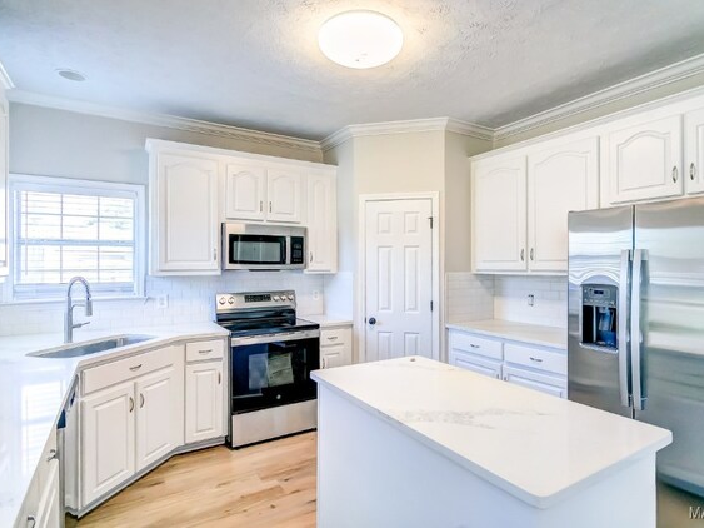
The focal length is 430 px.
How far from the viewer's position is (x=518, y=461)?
1.07 metres

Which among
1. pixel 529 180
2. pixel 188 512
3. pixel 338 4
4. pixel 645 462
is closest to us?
pixel 645 462

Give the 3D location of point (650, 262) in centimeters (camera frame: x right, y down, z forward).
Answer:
(153, -1, 212)

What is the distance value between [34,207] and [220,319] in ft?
5.12

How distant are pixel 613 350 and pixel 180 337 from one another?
9.10ft

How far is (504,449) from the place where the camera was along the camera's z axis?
1132 millimetres

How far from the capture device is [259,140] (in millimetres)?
4014

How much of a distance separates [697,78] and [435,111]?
5.55ft

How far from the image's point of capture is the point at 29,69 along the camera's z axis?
9.07 feet

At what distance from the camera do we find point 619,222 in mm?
2261

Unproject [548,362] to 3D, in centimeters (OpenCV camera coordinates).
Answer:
(130, 65, 277)

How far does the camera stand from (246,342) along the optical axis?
130 inches

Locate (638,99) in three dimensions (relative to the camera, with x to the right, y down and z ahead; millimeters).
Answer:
(1976, -1135, 2864)

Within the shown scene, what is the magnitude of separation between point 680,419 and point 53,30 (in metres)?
3.75

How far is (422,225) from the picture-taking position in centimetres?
361

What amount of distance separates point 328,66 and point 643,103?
84.0 inches

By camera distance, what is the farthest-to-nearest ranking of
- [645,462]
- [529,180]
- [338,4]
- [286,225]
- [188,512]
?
1. [286,225]
2. [529,180]
3. [188,512]
4. [338,4]
5. [645,462]

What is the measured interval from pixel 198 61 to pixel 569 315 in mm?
2727

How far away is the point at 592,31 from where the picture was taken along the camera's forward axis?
2.23 m

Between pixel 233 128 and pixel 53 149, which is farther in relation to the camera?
pixel 233 128

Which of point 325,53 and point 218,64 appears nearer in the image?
point 325,53

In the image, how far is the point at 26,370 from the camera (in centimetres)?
202
